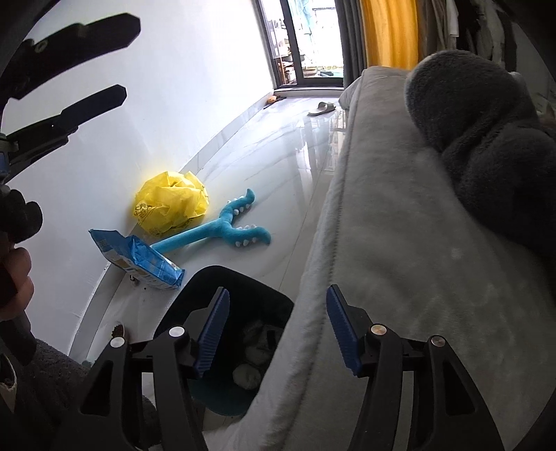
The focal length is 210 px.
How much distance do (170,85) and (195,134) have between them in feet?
1.102

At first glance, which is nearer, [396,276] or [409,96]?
[396,276]

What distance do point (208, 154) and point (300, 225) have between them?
808mm

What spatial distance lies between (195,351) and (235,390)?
460 millimetres

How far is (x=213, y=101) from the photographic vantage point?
1.119m

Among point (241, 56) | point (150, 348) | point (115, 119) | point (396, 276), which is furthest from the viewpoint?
point (241, 56)

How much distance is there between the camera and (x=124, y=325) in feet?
2.051

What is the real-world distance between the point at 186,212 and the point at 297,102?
1.425m

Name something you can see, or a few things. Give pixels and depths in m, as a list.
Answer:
- blue snack packet [138, 260]: 0.521 m
- black trash bin [243, 277]: 0.347 m
- glossy tile floor [278, 156]: 1.076 m
- blue plush toy [229, 228]: 0.760 m
- crumpled yellow plastic bag [170, 205]: 0.787 m

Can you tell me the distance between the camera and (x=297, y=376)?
118 mm

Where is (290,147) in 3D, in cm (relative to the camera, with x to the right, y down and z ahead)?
(7.1, -48.0, 111.6)

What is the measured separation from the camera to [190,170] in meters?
1.087

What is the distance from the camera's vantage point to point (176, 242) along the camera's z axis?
75.6cm

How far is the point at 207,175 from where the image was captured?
43.47 inches

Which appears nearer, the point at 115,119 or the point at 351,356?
the point at 351,356

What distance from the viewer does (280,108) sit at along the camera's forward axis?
1.569 m

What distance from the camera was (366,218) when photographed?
0.186 meters

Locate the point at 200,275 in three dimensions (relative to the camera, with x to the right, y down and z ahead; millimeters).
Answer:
(-142, 76, 372)
